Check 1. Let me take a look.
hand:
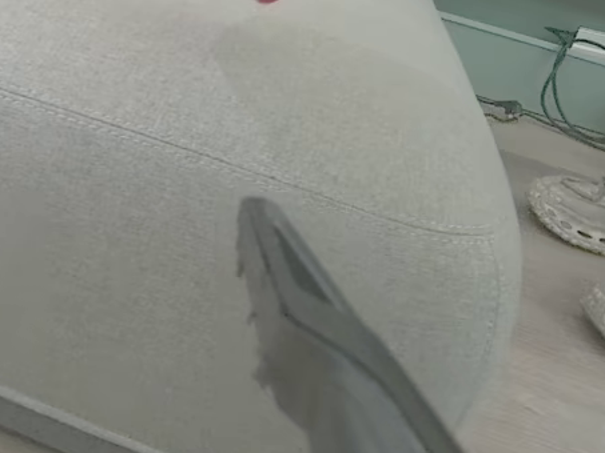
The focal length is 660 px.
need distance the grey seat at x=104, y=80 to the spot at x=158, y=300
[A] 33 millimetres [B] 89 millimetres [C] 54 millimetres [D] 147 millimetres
D
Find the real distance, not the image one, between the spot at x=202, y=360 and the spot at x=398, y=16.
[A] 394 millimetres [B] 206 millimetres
A
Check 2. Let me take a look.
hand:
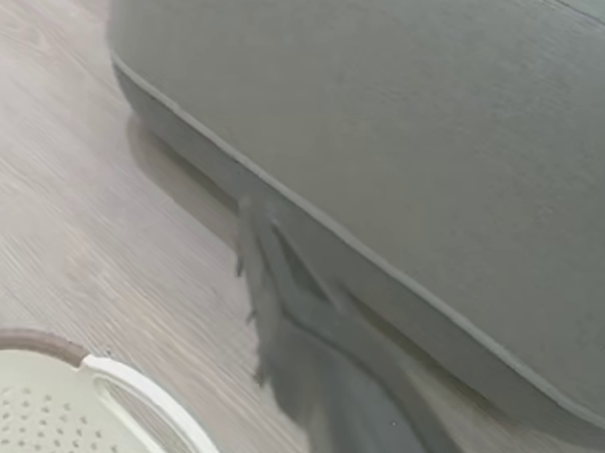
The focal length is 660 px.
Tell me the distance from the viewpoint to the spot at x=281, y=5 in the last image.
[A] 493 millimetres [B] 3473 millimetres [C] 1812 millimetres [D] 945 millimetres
A
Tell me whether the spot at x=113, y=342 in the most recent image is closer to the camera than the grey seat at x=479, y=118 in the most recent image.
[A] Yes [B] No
B
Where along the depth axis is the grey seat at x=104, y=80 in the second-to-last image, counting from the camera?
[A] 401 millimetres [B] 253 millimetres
A
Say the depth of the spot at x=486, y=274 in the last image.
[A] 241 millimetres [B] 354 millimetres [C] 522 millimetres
C
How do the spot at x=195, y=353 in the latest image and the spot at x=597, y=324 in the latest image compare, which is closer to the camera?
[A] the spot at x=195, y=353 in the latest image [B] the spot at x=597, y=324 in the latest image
B
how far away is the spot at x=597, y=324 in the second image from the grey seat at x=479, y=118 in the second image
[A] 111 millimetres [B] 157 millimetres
B
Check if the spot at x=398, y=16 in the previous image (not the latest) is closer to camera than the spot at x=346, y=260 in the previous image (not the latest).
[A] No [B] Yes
A
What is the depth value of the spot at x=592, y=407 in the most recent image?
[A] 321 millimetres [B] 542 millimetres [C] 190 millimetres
B
